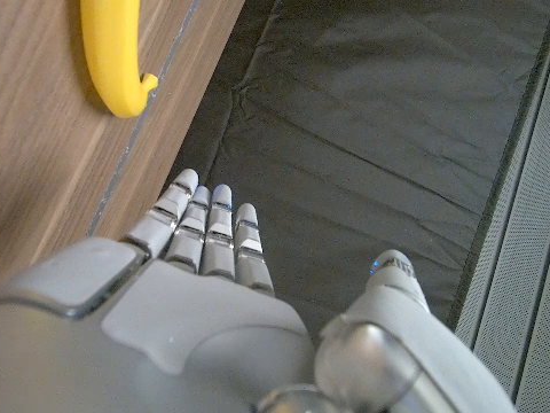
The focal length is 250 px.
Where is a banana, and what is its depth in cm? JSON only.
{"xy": [108, 46], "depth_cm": 18.1}
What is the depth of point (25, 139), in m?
0.174
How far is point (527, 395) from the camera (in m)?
1.041
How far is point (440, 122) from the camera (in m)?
0.704
